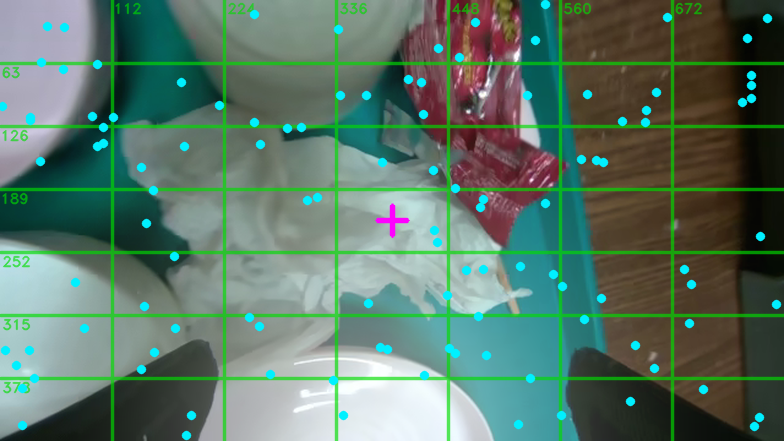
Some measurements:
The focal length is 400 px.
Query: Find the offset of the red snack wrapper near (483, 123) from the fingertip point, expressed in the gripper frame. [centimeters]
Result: right 3.7 centimeters, up 3.7 centimeters, forward 9.2 centimeters
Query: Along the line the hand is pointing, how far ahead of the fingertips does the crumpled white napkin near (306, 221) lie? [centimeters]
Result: 4.7 centimeters
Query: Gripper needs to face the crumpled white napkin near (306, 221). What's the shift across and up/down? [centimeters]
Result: left 2.8 centimeters, up 1.5 centimeters
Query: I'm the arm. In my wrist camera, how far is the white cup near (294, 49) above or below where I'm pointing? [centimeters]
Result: up 6.8 centimeters
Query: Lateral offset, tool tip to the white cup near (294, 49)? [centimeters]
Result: left 2.2 centimeters
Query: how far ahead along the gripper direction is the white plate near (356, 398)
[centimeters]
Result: 7.5 centimeters
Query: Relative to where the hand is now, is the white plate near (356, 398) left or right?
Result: left
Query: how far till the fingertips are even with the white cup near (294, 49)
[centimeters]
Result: 2.8 centimeters
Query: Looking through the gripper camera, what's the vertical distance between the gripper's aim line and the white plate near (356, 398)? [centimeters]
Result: down 10.3 centimeters
